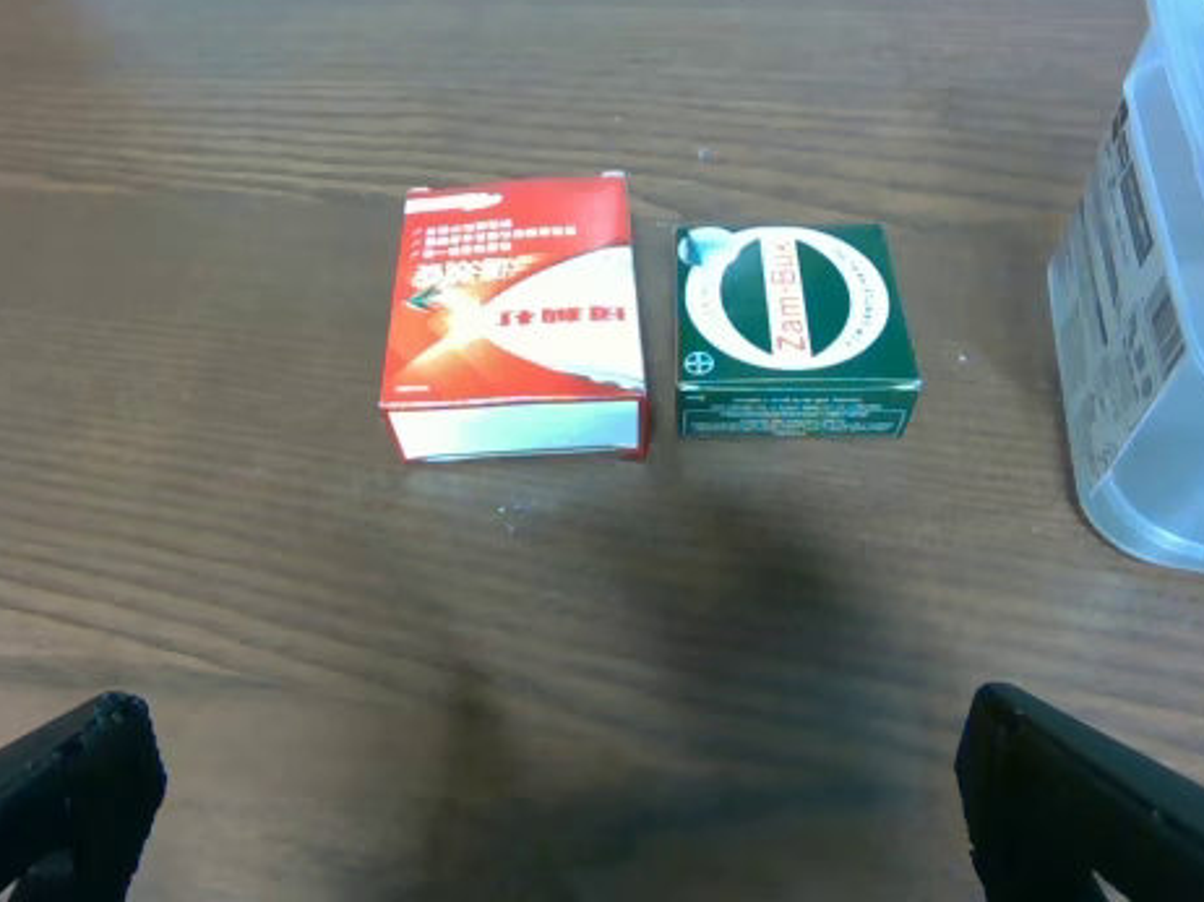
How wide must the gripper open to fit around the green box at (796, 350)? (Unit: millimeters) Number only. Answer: 60
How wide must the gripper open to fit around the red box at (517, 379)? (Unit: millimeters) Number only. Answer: 69
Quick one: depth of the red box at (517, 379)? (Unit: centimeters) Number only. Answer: 22.6
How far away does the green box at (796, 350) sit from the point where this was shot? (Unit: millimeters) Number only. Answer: 226
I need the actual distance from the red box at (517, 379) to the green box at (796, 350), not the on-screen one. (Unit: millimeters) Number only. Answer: 75
